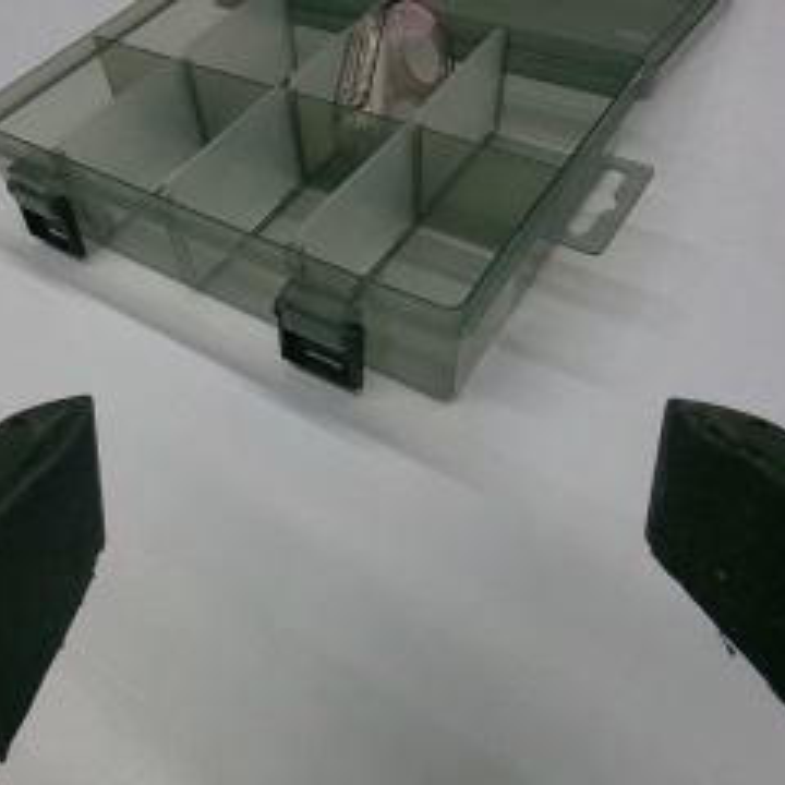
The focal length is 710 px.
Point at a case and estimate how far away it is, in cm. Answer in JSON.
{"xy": [220, 60], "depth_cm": 27.7}
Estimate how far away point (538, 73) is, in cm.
25.4
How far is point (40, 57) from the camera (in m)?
0.357
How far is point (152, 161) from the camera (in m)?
0.266
